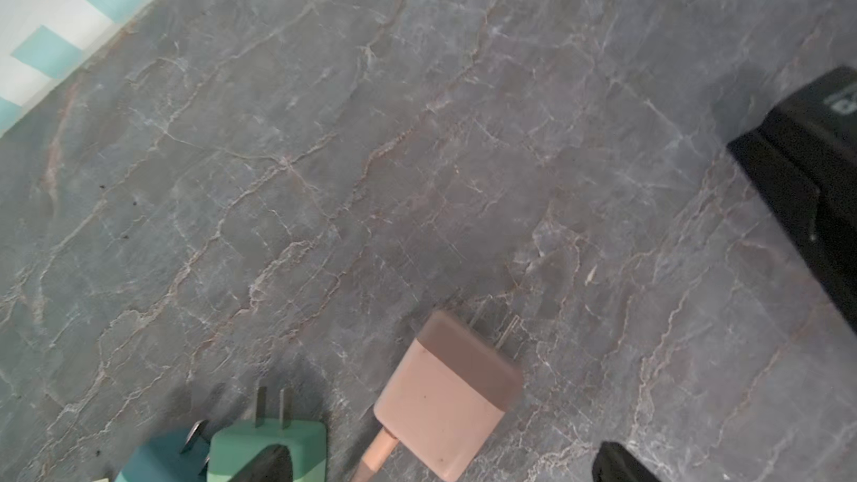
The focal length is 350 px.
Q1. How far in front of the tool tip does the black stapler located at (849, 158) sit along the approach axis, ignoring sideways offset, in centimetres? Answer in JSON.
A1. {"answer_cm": 4.9}

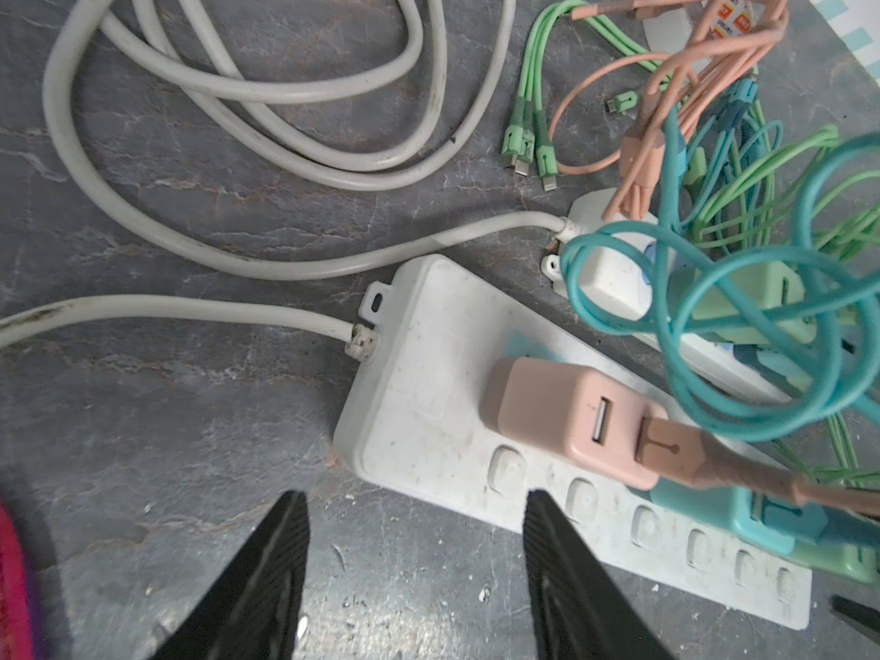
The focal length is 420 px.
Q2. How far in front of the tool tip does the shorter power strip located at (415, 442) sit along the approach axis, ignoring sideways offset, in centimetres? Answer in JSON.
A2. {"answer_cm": 3.6}

